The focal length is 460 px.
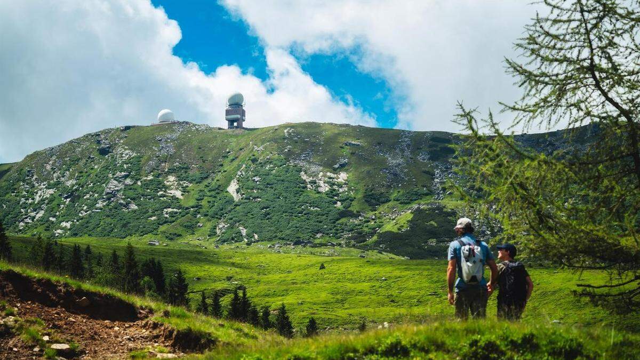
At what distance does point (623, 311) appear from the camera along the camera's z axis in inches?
497

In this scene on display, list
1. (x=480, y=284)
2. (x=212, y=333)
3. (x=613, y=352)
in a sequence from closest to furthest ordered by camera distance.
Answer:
(x=613, y=352) < (x=480, y=284) < (x=212, y=333)

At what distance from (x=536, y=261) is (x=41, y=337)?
14.1m

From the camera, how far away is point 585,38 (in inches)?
458

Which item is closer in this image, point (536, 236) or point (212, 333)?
point (536, 236)

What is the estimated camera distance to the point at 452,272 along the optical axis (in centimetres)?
1035

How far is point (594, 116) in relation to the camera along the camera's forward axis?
456 inches

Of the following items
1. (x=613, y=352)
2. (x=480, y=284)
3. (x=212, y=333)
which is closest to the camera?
(x=613, y=352)

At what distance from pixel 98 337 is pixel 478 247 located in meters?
11.1

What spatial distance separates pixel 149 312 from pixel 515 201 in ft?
40.8

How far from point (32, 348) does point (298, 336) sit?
6.75m

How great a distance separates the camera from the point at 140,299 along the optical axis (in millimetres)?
16812

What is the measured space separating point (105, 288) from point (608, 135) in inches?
653

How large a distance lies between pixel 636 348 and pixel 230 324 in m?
13.3

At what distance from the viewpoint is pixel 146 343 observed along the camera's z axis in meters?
14.2

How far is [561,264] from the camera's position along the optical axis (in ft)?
42.5

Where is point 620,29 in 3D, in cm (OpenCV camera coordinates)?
(747, -374, 1144)

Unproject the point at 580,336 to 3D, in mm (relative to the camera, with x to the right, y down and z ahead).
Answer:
(4704, 2837, 8320)

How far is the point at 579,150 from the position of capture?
11.9 m

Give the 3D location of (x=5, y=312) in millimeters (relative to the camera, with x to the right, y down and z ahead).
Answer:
(-8613, 3617, 12578)

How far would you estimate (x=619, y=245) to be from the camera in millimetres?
11266

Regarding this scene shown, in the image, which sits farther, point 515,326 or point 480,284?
point 480,284

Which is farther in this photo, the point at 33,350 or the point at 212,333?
the point at 212,333
